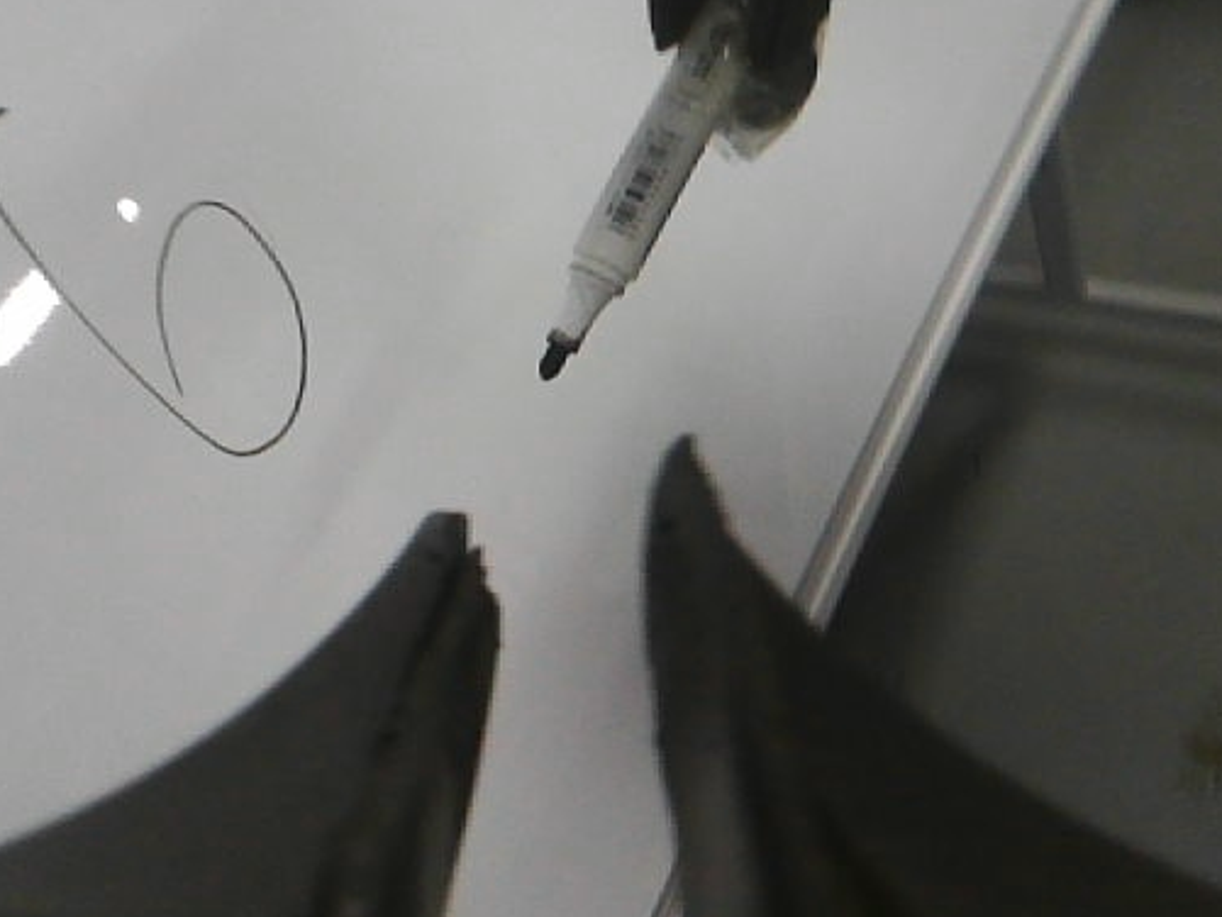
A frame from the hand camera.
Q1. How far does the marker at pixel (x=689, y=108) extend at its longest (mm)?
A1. 85

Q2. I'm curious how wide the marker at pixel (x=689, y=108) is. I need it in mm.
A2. 14

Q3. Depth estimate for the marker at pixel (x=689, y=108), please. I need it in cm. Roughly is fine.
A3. 24

